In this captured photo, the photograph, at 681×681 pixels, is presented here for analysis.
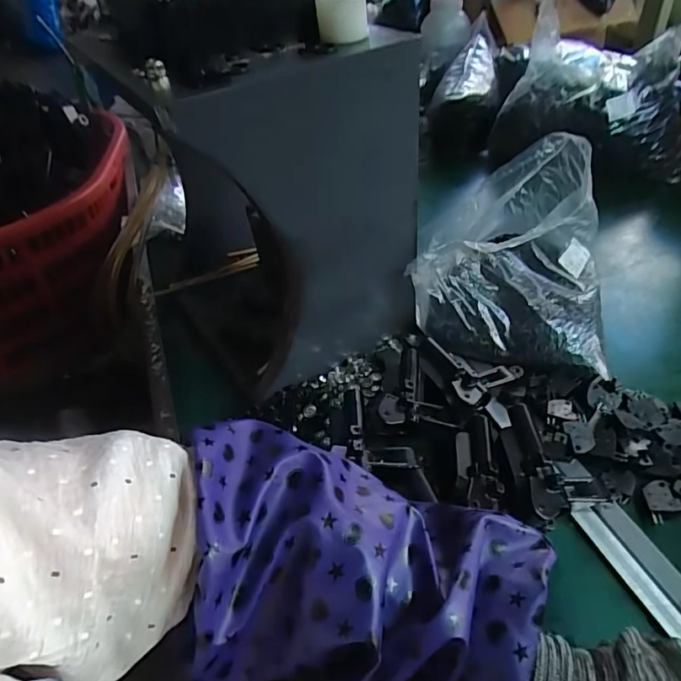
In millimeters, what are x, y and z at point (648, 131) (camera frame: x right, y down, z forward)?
(460, -312, 719)

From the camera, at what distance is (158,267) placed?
2.529ft

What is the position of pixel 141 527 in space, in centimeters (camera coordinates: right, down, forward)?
(-8.9, 8.4, 22.5)

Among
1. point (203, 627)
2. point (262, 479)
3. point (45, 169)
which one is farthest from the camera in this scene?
point (45, 169)

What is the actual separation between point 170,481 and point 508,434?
0.859 ft

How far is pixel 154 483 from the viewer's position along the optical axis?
0.238 meters

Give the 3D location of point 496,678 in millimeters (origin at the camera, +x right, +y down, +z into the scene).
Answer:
(72, 156, 228)

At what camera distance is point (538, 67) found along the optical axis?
0.772 m

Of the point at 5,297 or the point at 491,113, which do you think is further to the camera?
the point at 491,113

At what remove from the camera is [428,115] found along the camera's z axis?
37.81 inches

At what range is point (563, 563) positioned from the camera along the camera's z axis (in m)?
0.366

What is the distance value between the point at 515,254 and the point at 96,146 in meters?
0.830

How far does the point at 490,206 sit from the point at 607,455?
0.244 metres

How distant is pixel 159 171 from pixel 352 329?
0.295 m

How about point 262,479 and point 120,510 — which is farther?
point 262,479

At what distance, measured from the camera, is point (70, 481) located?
21.4cm

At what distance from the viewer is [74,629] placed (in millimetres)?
197

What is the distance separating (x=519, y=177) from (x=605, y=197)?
474 mm

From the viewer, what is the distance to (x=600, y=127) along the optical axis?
723mm

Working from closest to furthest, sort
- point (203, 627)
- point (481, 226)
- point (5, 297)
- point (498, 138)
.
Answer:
1. point (203, 627)
2. point (481, 226)
3. point (5, 297)
4. point (498, 138)

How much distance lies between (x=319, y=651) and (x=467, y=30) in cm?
127.2

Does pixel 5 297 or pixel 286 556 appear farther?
pixel 5 297

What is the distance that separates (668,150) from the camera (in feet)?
2.398
